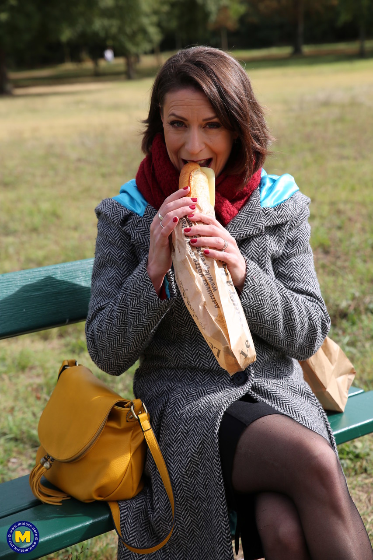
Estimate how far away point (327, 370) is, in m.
2.473
